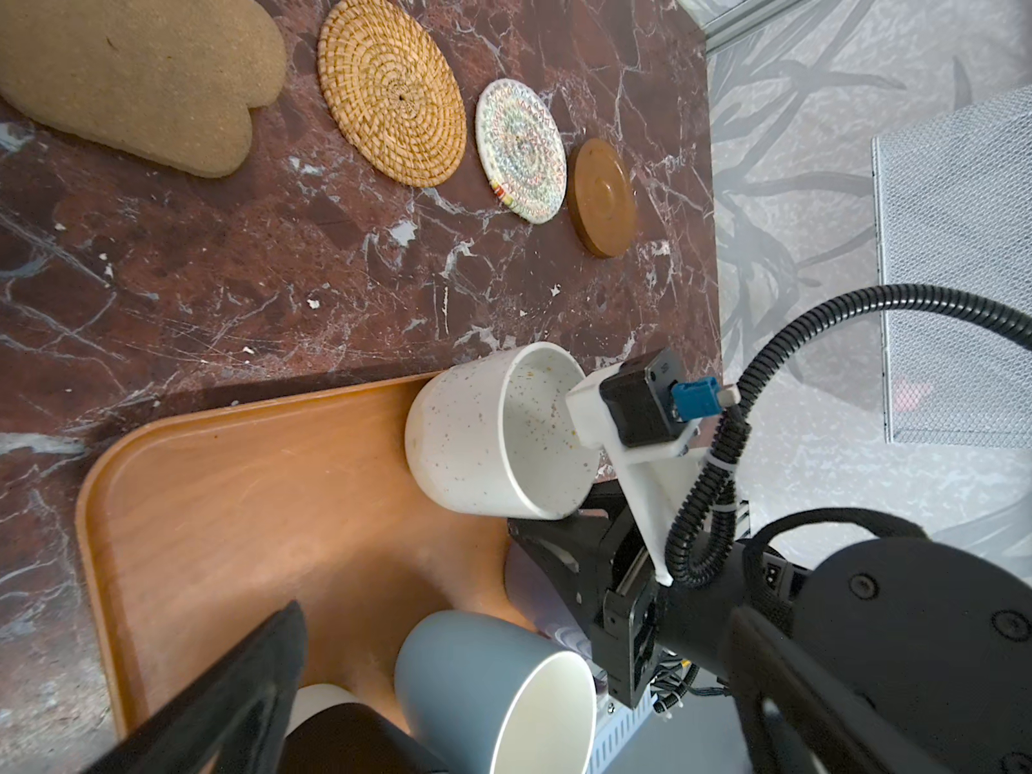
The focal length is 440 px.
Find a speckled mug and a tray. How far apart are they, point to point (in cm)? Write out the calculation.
Speckled mug: pixel (496, 453), depth ~ 21.5 cm
Tray: pixel (242, 509), depth ~ 21.7 cm
Offset in the image plane ~ 13.0 cm
Depth offset = 21.7 - 21.5 = 0.2 cm
Straight-line distance = sqrt(offset in the image plane**2 + depth offset**2) = sqrt(13.0**2 + 0.2**2) = 13.0 cm
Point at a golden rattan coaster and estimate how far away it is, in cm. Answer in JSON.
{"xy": [384, 73], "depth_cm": 27.6}
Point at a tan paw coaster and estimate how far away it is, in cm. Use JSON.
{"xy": [148, 76], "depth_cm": 19.3}
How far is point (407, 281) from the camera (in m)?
0.291
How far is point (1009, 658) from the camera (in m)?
0.098
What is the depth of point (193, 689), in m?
0.070
